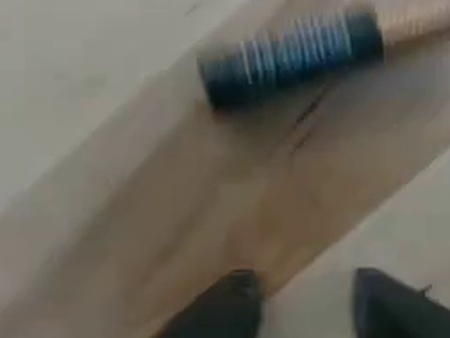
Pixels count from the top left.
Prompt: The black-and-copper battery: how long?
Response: It's 4.5 centimetres long.

